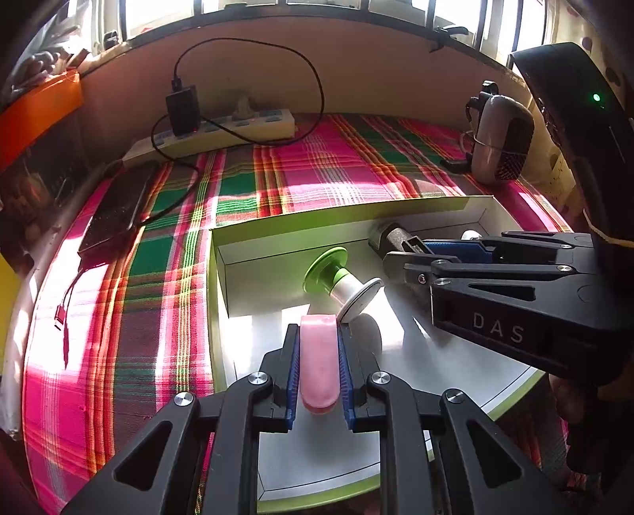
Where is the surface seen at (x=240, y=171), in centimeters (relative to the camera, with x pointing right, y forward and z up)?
(-8.2, 23.9, 10.5)

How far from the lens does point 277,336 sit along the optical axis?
0.133m

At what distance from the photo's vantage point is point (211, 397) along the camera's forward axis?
6.9 cm

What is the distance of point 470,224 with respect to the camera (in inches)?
8.00

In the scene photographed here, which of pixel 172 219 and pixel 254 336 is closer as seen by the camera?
pixel 254 336

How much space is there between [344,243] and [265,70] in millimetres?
351

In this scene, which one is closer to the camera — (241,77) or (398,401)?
(398,401)

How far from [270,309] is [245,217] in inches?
3.51

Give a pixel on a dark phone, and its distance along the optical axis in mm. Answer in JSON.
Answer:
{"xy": [117, 210], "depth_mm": 183}

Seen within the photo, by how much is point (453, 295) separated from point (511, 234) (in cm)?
9.7

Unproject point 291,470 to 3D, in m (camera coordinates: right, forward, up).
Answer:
(-0.013, 0.089, -0.098)

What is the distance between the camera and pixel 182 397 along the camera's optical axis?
0.203ft

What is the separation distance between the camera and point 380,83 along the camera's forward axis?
0.351m

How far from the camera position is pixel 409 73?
0.334 m

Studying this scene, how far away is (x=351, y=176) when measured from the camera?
24.1 centimetres

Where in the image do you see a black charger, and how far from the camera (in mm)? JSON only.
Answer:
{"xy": [181, 108], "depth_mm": 237}

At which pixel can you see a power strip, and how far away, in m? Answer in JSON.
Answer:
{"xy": [221, 132], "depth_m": 0.266}

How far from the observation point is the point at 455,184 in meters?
0.256

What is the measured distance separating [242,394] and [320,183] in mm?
201

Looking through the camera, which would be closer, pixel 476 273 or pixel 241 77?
pixel 476 273
